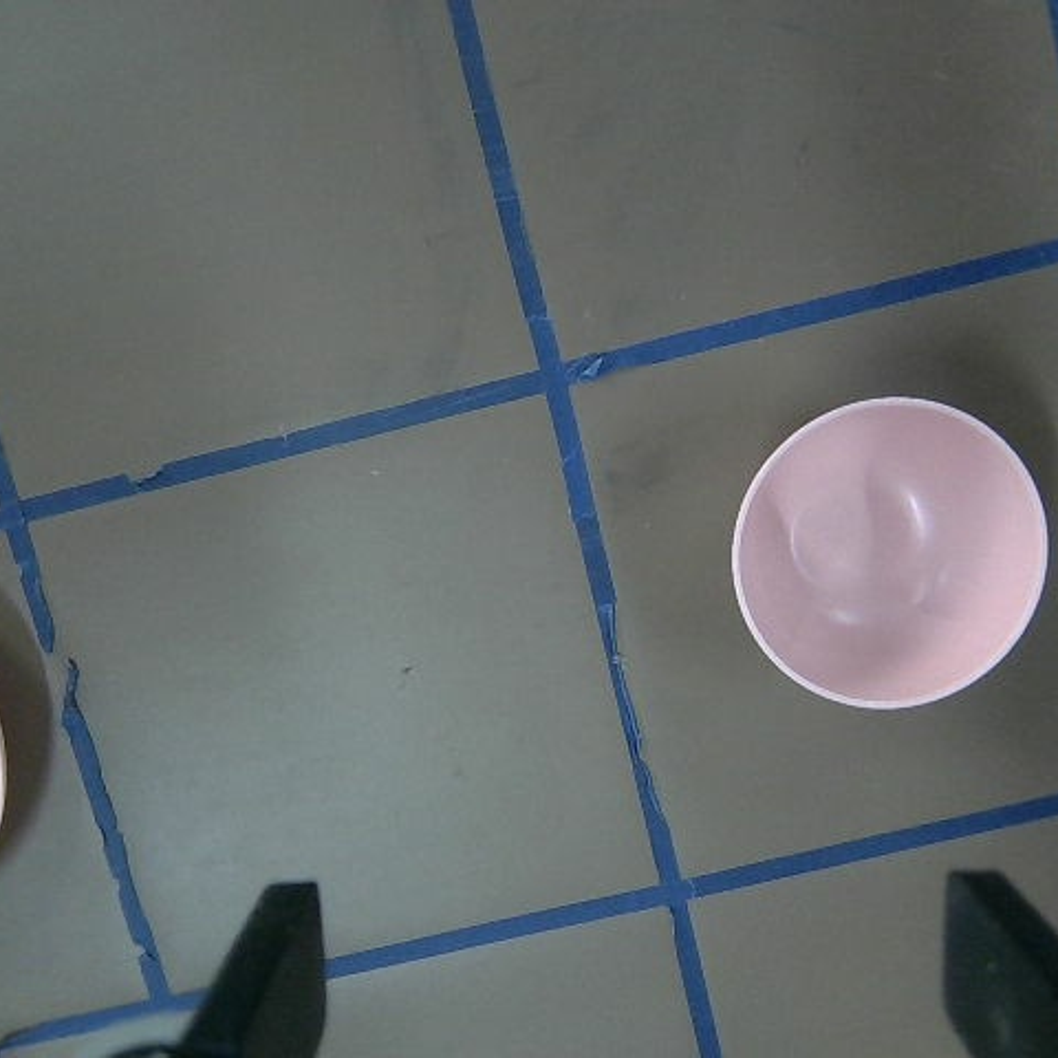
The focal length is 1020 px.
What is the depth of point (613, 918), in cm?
46.5
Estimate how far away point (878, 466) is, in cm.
42.7
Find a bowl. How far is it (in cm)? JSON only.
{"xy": [891, 523], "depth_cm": 43.3}
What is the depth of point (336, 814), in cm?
45.9
